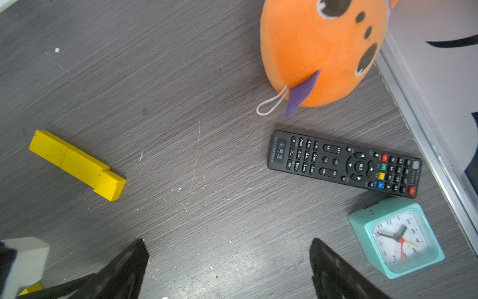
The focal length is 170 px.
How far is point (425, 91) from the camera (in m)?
0.20
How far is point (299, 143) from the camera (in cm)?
19.7
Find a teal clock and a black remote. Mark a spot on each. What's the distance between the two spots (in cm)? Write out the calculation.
Teal clock: at (395, 238), depth: about 17.7 cm
Black remote: at (344, 165), depth: about 19.2 cm
Gap in the image plane: about 8.4 cm
Depth gap = 19.2 - 17.7 = 1.5 cm
Straight-line distance = sqrt(gap in the image plane^2 + depth gap^2) = sqrt(8.4^2 + 1.5^2) = 8.5 cm
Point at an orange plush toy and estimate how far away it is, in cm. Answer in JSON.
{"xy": [321, 52], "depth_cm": 13.1}
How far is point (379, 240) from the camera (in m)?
0.18
